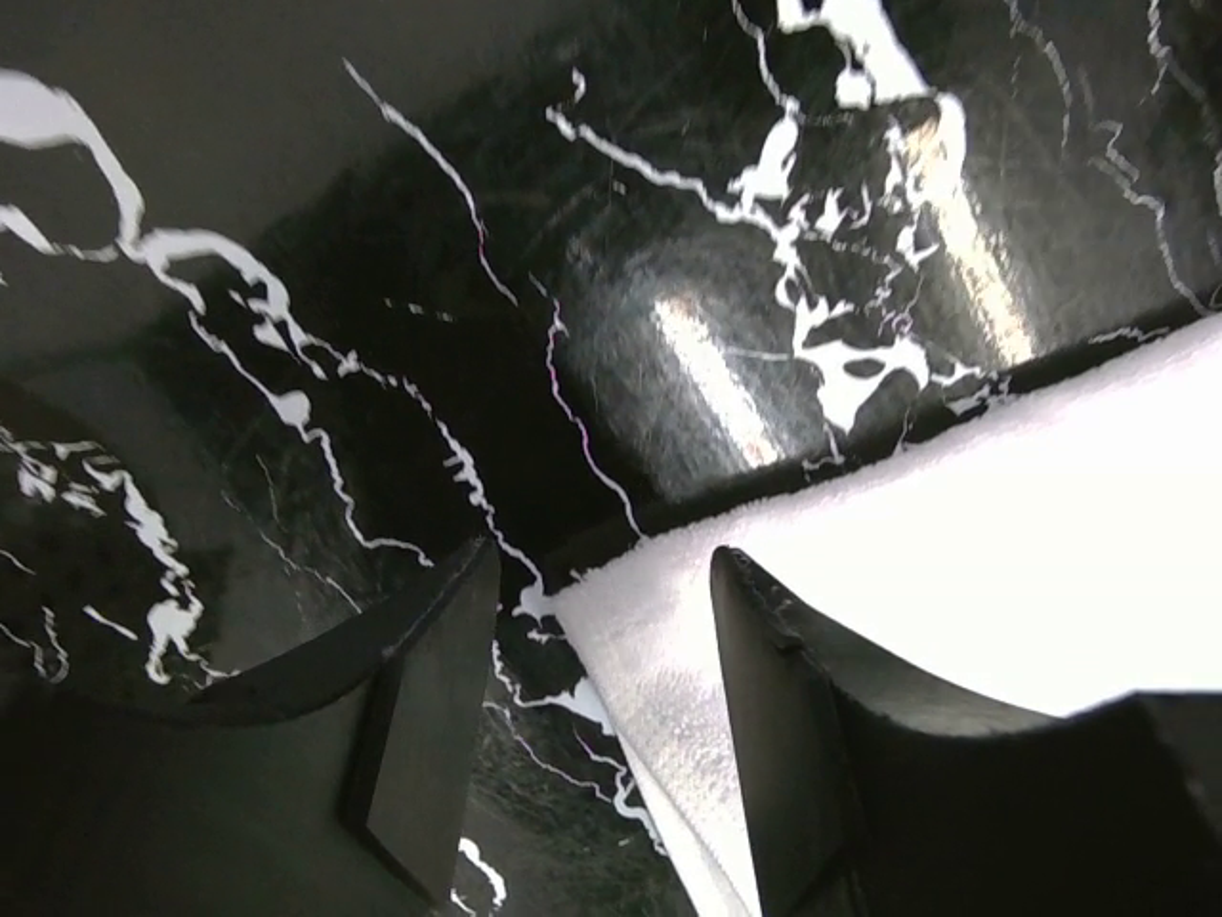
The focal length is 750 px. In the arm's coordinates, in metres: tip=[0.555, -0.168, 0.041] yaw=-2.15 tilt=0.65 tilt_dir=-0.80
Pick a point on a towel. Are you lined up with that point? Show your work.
Towel: pixel (1028, 554)
Going straight down, the gripper lands at: (588, 525)
Offset right in the picture ≈ 0.106 m
Offset up in the picture ≈ -0.008 m
Picture right, in the arm's axes = (cos(yaw), sin(yaw)) = (cos(-2.15), sin(-2.15)) = (-0.547, -0.837)
Picture up, in the arm's axes = (-sin(yaw), cos(yaw)) = (0.837, -0.547)
Move = offset right · picture right + offset up · picture up = 0.106 · (-0.547, -0.837) + (-0.008) · (0.837, -0.547) = (-0.065, -0.084) m
New position = tip + move = (0.555, -0.168) + (-0.065, -0.084) = (0.490, -0.252) m
Length of the move = √((-0.065)² + (-0.084)²) = 0.106 m
Lined up (within 0.02 m)? 0.106 ≥ 0.02, so no
